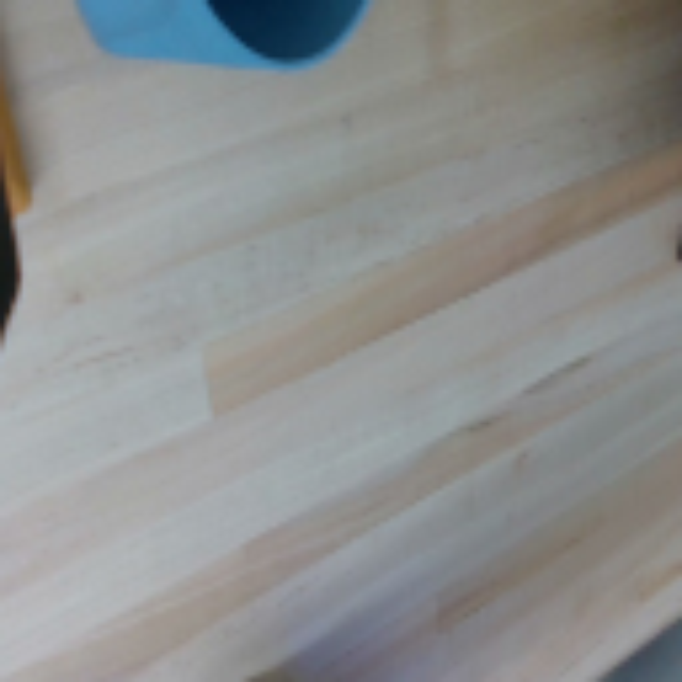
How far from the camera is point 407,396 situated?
436mm

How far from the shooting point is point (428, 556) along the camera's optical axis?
49.1 cm

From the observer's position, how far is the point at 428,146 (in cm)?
38.6

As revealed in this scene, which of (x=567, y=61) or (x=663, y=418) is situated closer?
(x=567, y=61)

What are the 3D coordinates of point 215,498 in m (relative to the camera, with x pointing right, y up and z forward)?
(-0.075, -0.071, 0.391)

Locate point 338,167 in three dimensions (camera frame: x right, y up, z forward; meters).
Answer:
(-0.002, 0.071, 0.363)

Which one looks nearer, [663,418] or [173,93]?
[173,93]

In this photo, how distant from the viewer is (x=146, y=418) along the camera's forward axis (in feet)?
1.17

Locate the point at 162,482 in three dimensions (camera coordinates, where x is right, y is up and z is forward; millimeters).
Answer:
(-101, -60, 371)

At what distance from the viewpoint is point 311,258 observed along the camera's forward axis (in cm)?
37.2

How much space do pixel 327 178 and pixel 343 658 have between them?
10.57 inches

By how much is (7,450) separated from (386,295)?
21.5cm

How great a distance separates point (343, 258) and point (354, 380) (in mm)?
63

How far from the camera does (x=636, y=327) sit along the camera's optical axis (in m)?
0.52

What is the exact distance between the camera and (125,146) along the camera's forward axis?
0.31m

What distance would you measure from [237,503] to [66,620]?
0.10 meters

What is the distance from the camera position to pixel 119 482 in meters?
0.36

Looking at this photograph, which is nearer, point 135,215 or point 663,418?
point 135,215

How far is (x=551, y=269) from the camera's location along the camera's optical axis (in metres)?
0.46

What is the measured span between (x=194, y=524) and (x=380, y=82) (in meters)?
0.22

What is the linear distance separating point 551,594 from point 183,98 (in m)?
0.45
